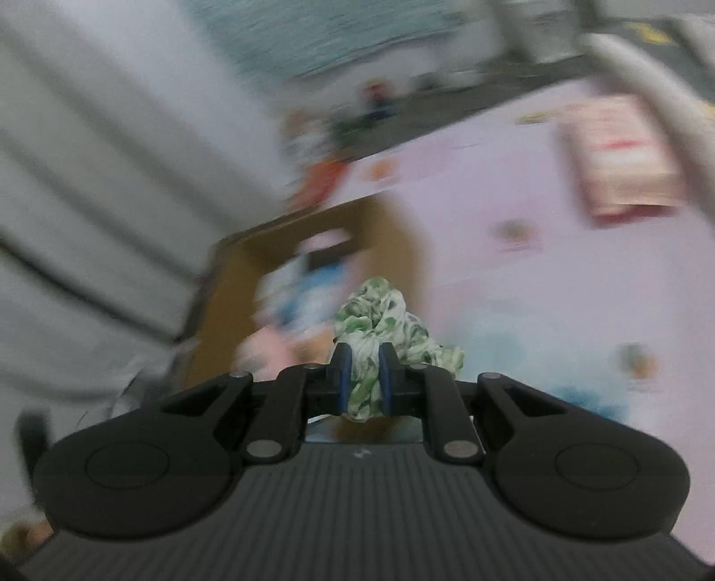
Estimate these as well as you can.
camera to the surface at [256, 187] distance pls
1.61 m
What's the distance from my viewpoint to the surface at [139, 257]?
1.26 m
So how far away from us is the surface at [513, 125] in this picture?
0.44 m
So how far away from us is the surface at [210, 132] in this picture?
1.38 m
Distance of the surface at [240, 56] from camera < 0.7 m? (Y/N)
N
